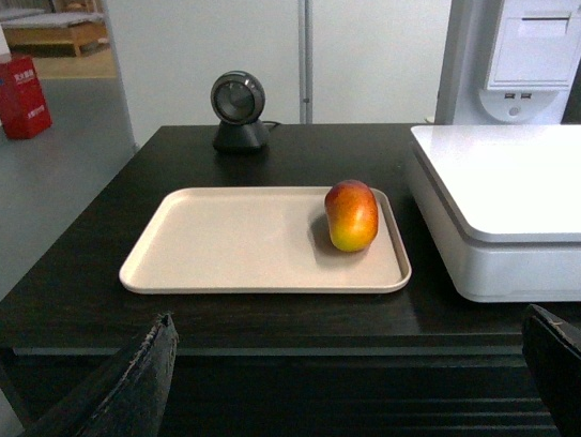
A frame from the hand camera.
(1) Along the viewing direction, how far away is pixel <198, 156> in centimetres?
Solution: 74.1 cm
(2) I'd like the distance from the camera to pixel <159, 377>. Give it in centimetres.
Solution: 9.1 cm
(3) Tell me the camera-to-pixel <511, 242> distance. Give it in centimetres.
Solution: 35.9 cm
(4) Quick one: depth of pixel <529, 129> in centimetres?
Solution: 57.4 cm
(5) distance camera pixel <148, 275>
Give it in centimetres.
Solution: 45.7 cm
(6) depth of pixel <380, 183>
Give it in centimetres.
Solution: 62.9 cm
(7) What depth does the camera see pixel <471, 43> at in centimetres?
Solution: 60.1 cm
